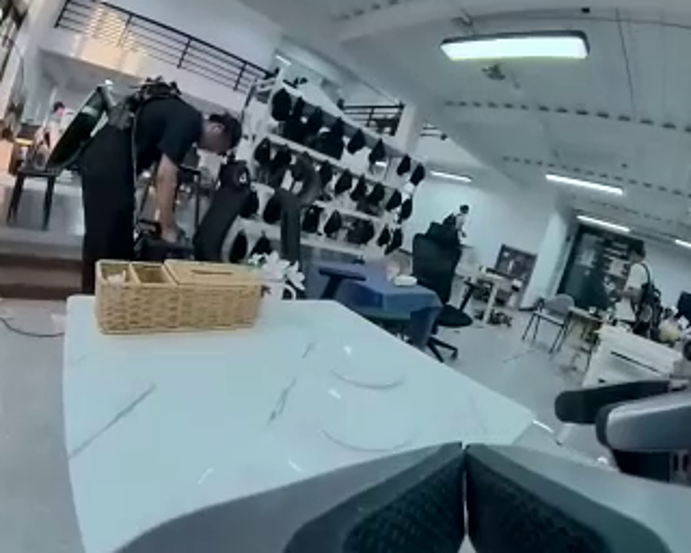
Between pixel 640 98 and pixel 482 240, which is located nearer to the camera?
pixel 640 98

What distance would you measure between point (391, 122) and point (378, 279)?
336.5 cm

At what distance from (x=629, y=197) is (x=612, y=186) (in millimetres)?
432

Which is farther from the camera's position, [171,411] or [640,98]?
[640,98]

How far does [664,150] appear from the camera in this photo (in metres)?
2.349

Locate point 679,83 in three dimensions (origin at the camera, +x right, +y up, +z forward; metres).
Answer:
(2.508, 1.667, 1.461)

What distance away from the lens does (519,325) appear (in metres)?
4.255

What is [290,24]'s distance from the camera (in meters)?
3.102

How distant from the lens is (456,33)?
2464 mm

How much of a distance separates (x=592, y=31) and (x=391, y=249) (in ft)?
10.397

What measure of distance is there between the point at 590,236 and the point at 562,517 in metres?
5.408

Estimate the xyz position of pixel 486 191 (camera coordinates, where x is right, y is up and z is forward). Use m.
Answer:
(2.126, 1.366, 4.615)

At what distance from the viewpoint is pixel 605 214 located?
391.1 cm

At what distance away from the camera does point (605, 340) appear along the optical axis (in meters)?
1.466

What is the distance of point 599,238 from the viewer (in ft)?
12.733

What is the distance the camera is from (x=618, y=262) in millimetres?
3648

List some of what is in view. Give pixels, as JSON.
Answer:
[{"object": "person", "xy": [113, 182]}]

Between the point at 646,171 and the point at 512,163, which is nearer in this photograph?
the point at 646,171
